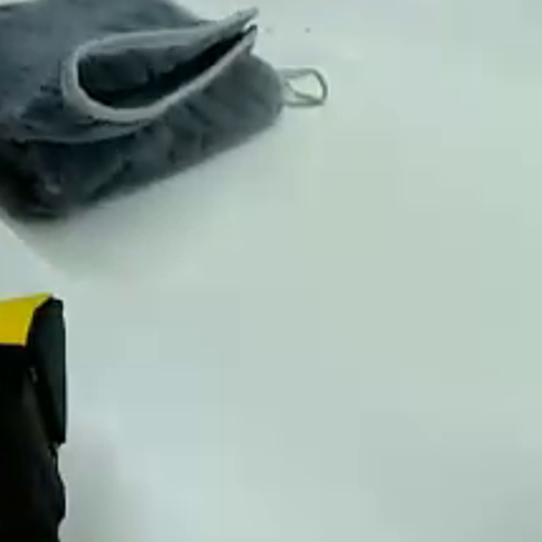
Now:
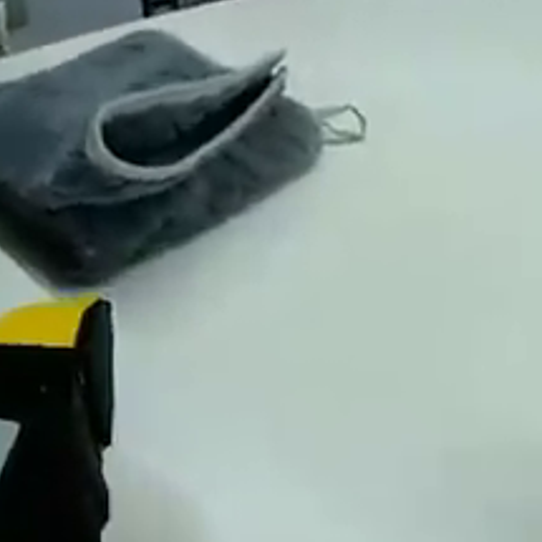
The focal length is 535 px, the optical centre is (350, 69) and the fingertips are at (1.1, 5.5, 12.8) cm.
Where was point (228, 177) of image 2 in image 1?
[189, 127]
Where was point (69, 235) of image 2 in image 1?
[34, 170]
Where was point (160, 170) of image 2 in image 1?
[130, 114]
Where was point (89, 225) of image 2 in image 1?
[55, 162]
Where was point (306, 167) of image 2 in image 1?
[267, 125]
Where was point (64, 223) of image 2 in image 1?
[30, 157]
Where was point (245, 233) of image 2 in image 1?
[207, 184]
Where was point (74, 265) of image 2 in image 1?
[35, 200]
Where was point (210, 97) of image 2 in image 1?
[183, 47]
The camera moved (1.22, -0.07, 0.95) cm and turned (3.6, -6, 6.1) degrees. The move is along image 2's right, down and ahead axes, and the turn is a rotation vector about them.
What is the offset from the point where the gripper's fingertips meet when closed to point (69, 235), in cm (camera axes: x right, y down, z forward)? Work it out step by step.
Match in image 1: (34, 170)
Lens distortion: large, but it mostly cancels out here
Corrected for the turn = (34, 170) rotated by (-3.6, 6, -6.1) degrees = (115, 228)
Shift in x = 115 − 69 = 46 px
Pixels from centre = 115 − 350 = -235 px
Depth = (focal length × move right − pixels from centre × move ahead) ÷ shift = (535 × 1.22 − (-235) × 0.95) ÷ 46 = (652.7 − (-223.25)) ÷ 46 = 875.95 ÷ 46 = 19.0 cm
Right of the camera ≈ -11.5 cm
Down from the camera ≈ 6.8 cm
From the fingertips = (right, down, depth) − fingertips = (-11.5, 6.8, 19.0) − (1.1, 5.5, 12.8) = (-12.6, 1.3, 6.2) cm
Between the fingers? no
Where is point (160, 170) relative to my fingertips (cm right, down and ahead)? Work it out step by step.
Match in image 1: (130, 114)
Lens distortion: large, but it mostly cancels out here
Corrected for the turn = (130, 114) rotated by (-3.6, 6, -6.1) degrees = (199, 165)
Shift in x = 199 − 160 = 39 px
Pixels from centre = 199 − 350 = -151 px
Depth = (focal length × move right − pixels from centre × move ahead) ÷ shift = (535 × 1.22 − (-151) × 0.95) ÷ 39 = (652.7 − (-143.45)) ÷ 39 = 796.15 ÷ 39 = 20.4 cm
Right of the camera ≈ -7.7 cm
Down from the camera ≈ 4.1 cm
From the fingertips = (right, down, depth) − fingertips = (-7.7, 4.1, 20.4) − (1.1, 5.5, 12.8) = (-8.8, -1.4, 7.6) cm
Between the fingers? no
